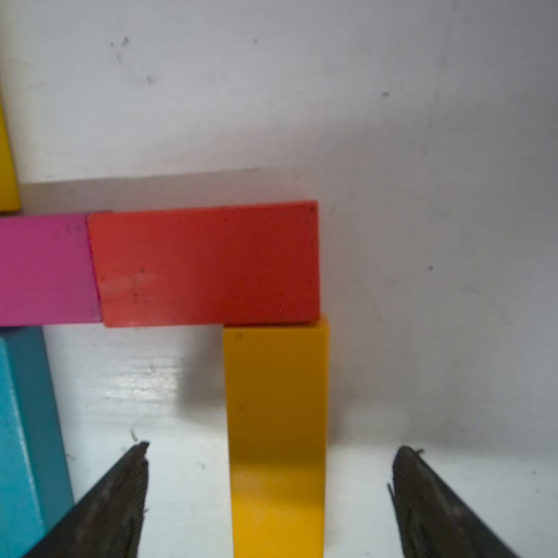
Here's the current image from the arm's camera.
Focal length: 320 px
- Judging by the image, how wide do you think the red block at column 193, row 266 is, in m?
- 0.029 metres
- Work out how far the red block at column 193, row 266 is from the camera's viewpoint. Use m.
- The red block at column 193, row 266 sits about 0.086 metres away.
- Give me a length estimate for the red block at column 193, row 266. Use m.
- Around 0.061 metres, longest side.
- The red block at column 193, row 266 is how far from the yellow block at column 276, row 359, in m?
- I'd say 0.032 metres.
